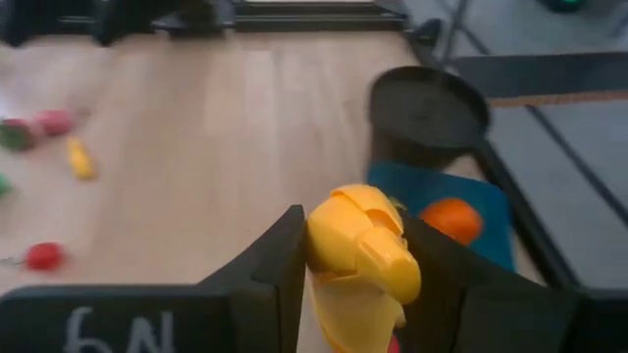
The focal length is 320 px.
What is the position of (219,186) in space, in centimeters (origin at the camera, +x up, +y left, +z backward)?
(-1.4, 10.4, -35.4)

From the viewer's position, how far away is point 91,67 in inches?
18.63

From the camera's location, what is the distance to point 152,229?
1.042ft

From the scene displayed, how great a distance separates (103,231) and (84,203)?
0.045 meters

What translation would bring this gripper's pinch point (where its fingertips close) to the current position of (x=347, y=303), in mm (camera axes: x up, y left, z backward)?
(-19, 0, 17)

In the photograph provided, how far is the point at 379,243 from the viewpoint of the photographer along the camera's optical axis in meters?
0.076

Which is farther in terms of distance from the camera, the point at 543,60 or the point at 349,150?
the point at 543,60

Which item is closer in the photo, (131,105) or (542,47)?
(131,105)

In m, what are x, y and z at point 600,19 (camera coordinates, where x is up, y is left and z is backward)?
(1.267, -2.350, -2.574)

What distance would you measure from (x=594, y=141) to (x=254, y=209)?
2.145 meters

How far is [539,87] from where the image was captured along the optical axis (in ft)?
6.371

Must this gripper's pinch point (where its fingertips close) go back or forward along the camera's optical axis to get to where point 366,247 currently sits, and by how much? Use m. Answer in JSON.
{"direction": "back", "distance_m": 0.033}

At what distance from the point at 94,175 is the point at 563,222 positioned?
5.740 feet

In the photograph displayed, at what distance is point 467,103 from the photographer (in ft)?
1.087

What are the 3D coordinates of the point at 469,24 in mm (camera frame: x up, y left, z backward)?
(1148, -1199, -2405)

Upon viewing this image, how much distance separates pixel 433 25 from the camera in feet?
1.773

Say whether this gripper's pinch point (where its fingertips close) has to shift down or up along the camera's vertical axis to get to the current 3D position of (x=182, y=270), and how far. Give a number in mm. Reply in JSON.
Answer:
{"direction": "down", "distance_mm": 71}

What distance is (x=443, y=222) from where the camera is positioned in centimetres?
29.4

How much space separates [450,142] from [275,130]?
0.712 feet

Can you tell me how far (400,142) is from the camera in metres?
0.290

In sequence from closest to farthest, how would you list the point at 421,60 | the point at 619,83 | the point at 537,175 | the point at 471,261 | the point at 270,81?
the point at 471,261 → the point at 270,81 → the point at 421,60 → the point at 537,175 → the point at 619,83

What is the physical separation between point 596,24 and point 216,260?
348.7 cm

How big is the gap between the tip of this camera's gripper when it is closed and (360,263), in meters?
0.032

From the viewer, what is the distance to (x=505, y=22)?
2.463 meters

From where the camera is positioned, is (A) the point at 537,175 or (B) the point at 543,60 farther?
(B) the point at 543,60

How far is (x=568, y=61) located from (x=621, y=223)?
4.218 ft

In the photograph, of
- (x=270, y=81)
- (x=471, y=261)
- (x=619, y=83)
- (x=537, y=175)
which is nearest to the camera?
(x=471, y=261)
